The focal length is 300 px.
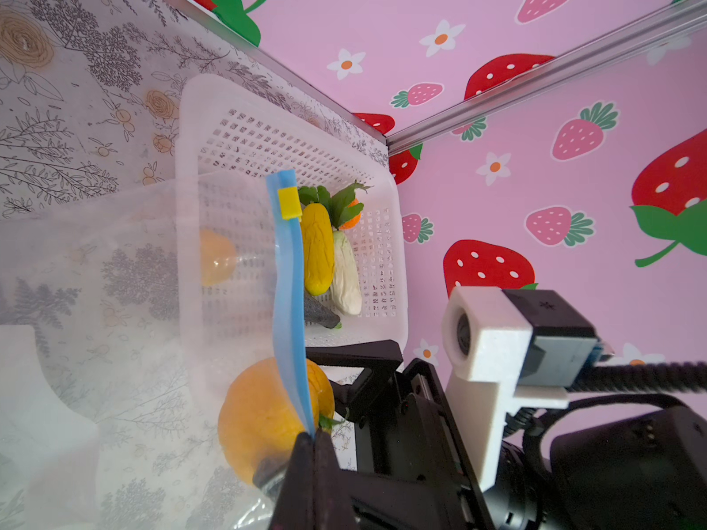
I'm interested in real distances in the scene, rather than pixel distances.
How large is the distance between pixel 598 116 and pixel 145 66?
684 millimetres

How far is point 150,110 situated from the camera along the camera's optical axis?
290 mm

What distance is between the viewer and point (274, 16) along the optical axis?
409mm

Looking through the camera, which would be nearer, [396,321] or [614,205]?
[396,321]

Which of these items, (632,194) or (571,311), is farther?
(632,194)

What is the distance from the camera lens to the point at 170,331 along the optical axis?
281 mm

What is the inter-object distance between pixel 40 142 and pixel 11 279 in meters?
0.11

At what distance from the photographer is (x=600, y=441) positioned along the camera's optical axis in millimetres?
161

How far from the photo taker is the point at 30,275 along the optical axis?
0.20m

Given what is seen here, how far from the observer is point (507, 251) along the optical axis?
25.10 inches

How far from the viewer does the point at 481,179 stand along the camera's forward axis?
0.67m

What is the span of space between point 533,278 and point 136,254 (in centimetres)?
64.7

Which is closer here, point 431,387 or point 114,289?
point 431,387

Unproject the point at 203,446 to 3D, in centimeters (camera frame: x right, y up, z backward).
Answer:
(-16.3, -18.5, -29.5)

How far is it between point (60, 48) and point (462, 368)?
0.39m

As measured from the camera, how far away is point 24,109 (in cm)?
21.0

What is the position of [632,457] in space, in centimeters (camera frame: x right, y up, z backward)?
(12.4, -8.1, -14.8)
